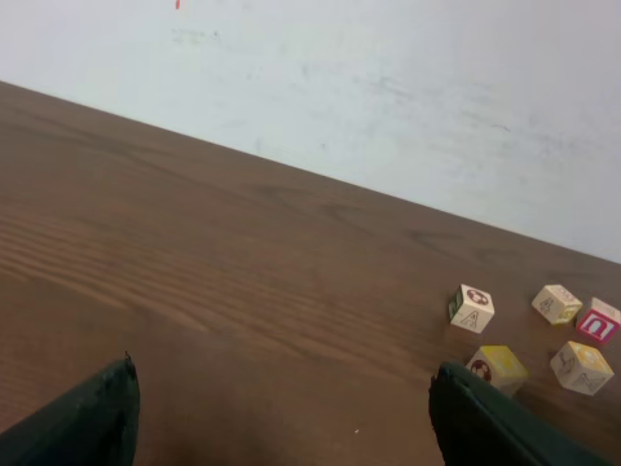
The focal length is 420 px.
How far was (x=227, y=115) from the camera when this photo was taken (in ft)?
1.870

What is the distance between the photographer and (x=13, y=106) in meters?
0.515

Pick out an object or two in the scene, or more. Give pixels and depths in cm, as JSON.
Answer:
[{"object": "yellow cube", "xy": [496, 369], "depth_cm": 33.1}]

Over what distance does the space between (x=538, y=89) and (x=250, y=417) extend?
1.685 ft

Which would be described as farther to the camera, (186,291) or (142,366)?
(186,291)

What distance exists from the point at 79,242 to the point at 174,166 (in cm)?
18.5

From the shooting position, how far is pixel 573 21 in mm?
498

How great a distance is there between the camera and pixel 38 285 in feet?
0.984

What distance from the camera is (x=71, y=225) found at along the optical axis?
364mm

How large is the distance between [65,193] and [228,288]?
196 mm

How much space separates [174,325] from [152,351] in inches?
1.14

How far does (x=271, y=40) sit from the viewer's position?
0.520 m

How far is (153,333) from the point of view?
298 millimetres

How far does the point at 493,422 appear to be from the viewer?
72 mm

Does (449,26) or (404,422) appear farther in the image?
(449,26)

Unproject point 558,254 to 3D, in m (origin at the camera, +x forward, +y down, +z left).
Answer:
(0.619, 0.031, -0.353)

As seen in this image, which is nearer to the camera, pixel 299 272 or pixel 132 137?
pixel 299 272

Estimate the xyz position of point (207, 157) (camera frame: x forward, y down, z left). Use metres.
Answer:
(0.554, -0.101, 0.138)
